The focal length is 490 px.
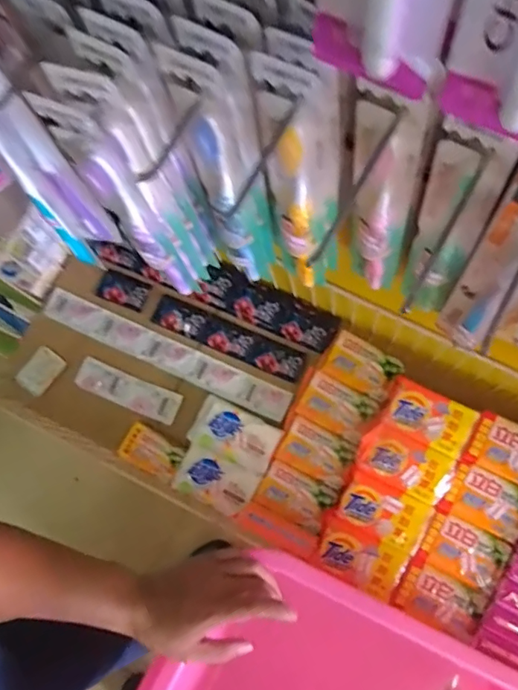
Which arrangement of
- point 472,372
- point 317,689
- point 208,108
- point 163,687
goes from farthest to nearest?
point 317,689, point 472,372, point 163,687, point 208,108

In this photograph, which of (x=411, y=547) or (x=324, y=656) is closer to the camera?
(x=411, y=547)

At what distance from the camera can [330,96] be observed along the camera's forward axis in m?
0.347

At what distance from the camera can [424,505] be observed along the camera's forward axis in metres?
0.586

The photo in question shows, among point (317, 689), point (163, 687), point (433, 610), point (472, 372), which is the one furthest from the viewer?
point (317, 689)

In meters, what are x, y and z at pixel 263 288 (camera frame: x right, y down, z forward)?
(0.010, -0.076, 0.764)

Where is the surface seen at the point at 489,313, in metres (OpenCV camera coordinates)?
(0.194, -0.024, 0.407)

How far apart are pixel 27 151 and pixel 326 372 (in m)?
0.411

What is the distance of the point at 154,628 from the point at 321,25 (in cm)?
43.7

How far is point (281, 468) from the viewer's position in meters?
0.667

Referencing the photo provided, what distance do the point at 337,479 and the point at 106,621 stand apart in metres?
0.340

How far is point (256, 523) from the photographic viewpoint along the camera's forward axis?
61.3cm

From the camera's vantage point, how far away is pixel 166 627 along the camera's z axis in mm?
408

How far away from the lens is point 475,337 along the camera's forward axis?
44.0cm

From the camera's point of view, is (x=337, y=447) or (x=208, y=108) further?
(x=337, y=447)

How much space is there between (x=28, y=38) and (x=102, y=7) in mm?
71

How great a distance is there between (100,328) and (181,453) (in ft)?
0.805

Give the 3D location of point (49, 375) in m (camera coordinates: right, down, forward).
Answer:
(-0.314, 0.057, 0.795)

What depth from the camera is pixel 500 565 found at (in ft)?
1.832

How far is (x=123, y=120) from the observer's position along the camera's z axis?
37.2cm

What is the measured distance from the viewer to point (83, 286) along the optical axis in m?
0.840

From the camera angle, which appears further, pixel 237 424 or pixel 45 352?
pixel 45 352

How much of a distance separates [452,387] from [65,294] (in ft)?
1.991
